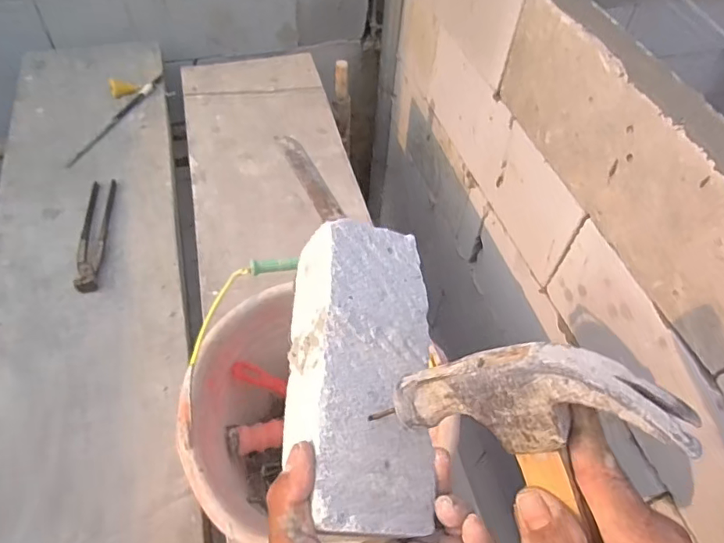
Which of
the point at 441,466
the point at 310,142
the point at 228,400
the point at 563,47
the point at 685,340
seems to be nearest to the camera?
the point at 441,466

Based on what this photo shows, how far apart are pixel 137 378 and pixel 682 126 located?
77.3 cm

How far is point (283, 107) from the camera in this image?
112.8cm

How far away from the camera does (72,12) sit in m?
1.27

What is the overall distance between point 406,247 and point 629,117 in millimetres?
486

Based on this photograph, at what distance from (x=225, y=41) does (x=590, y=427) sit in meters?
1.45

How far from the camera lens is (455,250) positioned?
1338mm

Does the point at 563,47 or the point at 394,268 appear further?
the point at 563,47

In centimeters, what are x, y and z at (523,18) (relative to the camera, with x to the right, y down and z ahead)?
(26.9, -42.2, 87.4)

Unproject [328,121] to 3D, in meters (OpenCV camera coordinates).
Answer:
(-0.072, -0.319, 1.110)

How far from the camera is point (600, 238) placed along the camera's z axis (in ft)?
2.62

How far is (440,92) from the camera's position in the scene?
1.26 metres

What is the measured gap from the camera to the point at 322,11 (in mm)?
1427

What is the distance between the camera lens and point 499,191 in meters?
1.07

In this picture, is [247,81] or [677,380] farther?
[247,81]

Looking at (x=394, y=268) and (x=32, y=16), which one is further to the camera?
(x=32, y=16)

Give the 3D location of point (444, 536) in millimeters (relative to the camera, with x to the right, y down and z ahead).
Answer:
(48, 153, 300)

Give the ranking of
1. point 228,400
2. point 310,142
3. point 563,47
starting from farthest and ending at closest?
point 310,142, point 563,47, point 228,400

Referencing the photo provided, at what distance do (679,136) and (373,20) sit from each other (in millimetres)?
1128

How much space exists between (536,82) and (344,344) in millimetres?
736

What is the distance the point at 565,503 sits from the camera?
0.24 metres

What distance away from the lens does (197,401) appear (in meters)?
0.52

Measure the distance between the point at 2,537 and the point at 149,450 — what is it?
0.18 meters
